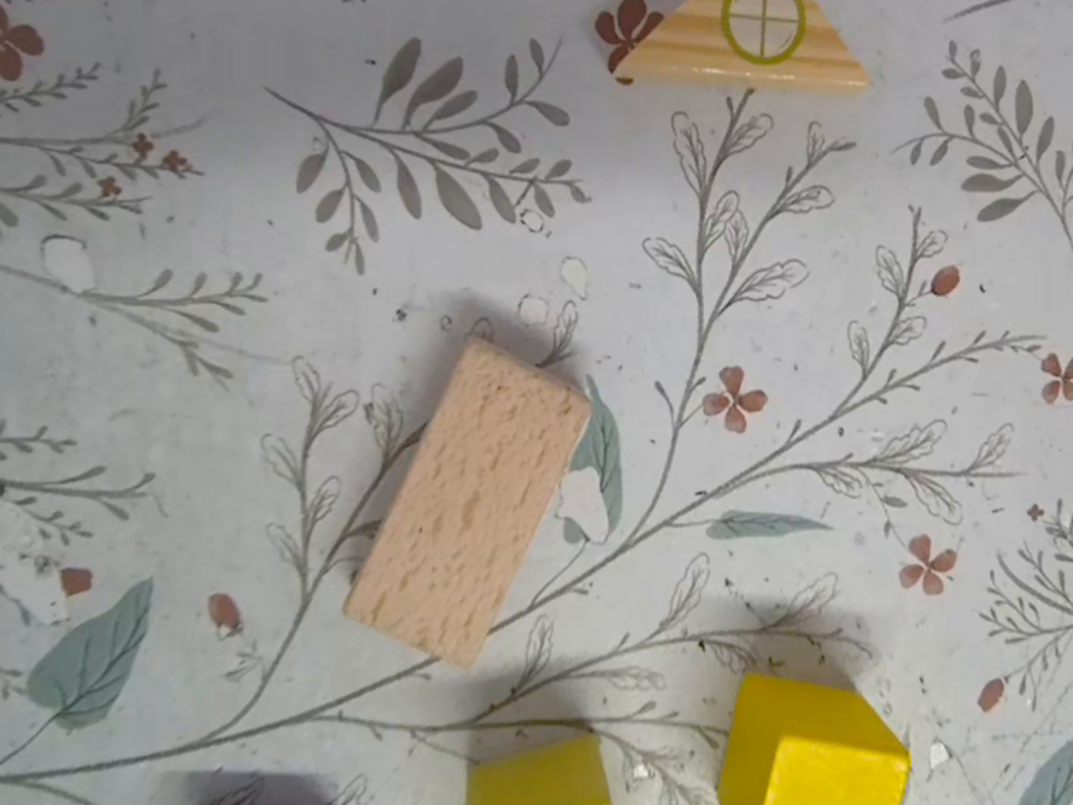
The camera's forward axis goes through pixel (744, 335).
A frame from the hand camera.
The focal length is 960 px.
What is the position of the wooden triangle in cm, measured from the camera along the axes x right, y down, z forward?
(1.7, -6.0, 20.4)

